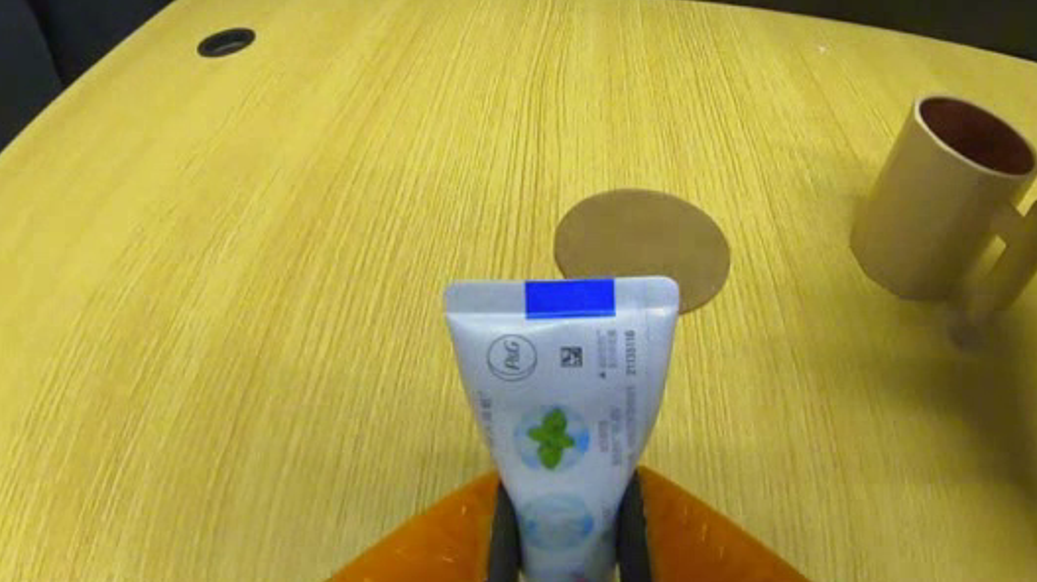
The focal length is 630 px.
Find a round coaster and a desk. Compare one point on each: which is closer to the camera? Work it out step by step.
Round coaster: at (642, 246), depth ≈ 34.6 cm
Desk: at (152, 335), depth ≈ 27.7 cm
Comparison: 27.7 < 34.6
Answer: desk
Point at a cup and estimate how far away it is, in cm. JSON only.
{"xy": [943, 201], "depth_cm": 26.6}
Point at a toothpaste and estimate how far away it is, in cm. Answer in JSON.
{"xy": [561, 433], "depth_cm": 11.9}
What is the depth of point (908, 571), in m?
0.211
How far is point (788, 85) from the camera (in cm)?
47.4
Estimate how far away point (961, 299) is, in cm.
31.9
